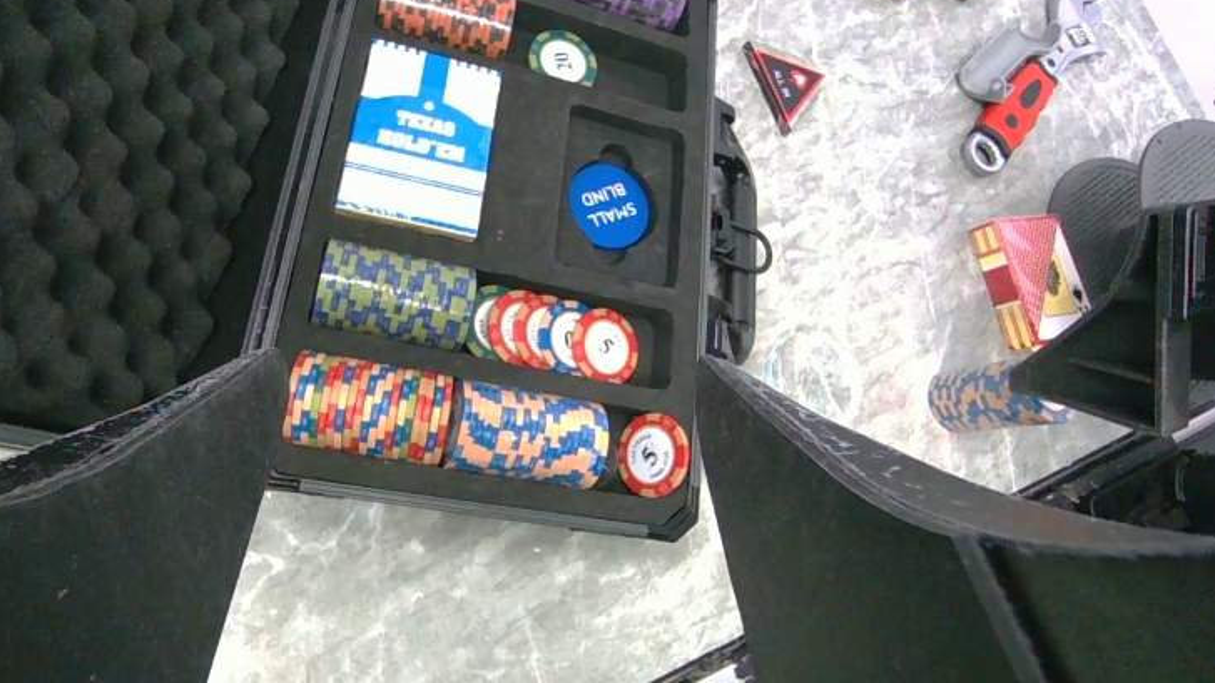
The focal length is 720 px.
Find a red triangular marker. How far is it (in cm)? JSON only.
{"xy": [786, 77], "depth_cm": 49.5}
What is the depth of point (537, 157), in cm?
36.5
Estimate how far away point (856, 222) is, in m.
0.487
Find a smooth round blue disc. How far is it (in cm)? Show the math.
Pixel: (609, 199)
Endpoints: (585, 166), (636, 242)
Size in the image = √((636 - 585)² + (242 - 166)²) = 92 px
True size ≈ 5.0 cm
Depth = focal length · true size / size in the image = 720 · 5.0 / 92 = 39.1 cm
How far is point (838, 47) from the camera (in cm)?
52.9
